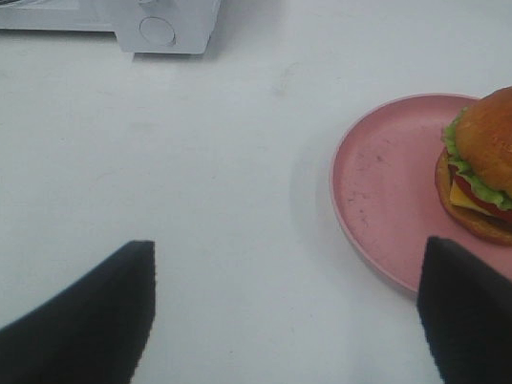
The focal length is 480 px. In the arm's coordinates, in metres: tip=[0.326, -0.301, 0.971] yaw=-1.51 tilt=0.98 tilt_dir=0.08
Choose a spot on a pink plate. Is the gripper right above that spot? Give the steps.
Pink plate: pixel (382, 179)
Spot straight below the gripper: below the picture
Offset right in the picture ≈ 0.085 m
Offset up in the picture ≈ 0.177 m
Picture right, in the arm's axes = (cos(yaw), sin(yaw)) = (cos(-1.51), sin(-1.51)) = (0.061, -0.998)
Picture up, in the arm's axes = (-sin(yaw), cos(yaw)) = (0.998, 0.061)
Move = offset right * picture right + offset up * picture up = 0.085 * (0.061, -0.998) + 0.177 * (0.998, 0.061) = (0.182, -0.074) m
Goal = tip + move = (0.326, -0.301) + (0.182, -0.074) = (0.508, -0.375) m
Length of the move = sqrt(0.182^2 + (-0.074)^2) = 0.196 m
Lined up (within 0.02 m)? 0.196 >= 0.02, so no
